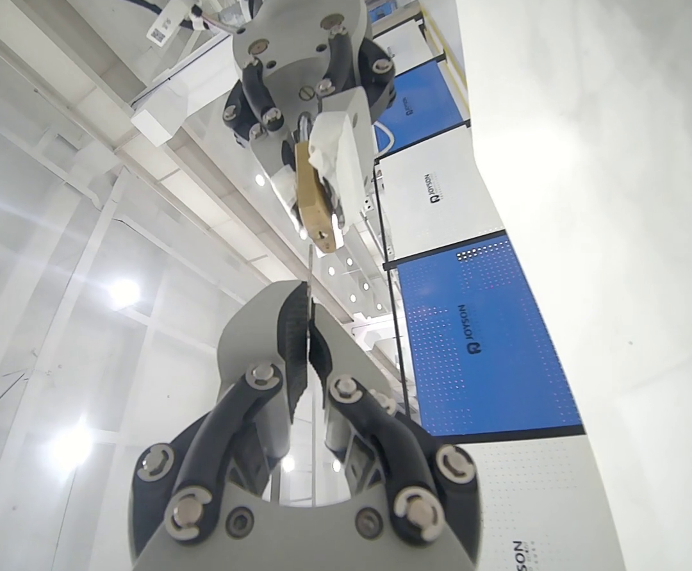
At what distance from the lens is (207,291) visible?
461.6cm

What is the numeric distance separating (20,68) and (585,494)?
5897 mm

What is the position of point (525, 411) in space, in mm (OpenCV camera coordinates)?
(1063, 743, 1840)

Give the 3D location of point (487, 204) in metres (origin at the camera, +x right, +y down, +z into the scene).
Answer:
(1.147, -0.652, 2.632)

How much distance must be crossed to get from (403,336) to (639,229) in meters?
2.252

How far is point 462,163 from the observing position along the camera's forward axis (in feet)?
9.662

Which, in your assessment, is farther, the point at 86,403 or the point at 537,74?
the point at 86,403

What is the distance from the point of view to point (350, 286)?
5.830 metres

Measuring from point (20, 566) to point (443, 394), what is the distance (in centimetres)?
417.8

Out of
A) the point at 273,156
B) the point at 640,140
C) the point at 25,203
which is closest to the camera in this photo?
the point at 273,156

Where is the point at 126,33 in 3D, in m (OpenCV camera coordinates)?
(-2.711, -3.171, 3.516)

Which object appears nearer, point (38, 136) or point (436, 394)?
point (436, 394)

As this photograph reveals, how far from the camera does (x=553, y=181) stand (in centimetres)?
32.9

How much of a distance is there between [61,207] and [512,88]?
435.4 centimetres

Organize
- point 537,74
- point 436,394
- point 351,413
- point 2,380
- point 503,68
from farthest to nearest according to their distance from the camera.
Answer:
point 2,380, point 436,394, point 503,68, point 537,74, point 351,413

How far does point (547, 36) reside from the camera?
26.0 centimetres

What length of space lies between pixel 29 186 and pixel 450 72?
187.18 inches

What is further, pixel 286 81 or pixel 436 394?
pixel 436 394

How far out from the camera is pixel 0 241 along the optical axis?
2.533 metres

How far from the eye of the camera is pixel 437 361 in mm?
2184

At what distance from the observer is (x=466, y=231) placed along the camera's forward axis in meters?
2.594

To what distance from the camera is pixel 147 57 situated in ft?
12.659

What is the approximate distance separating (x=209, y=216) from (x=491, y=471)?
186.89 inches
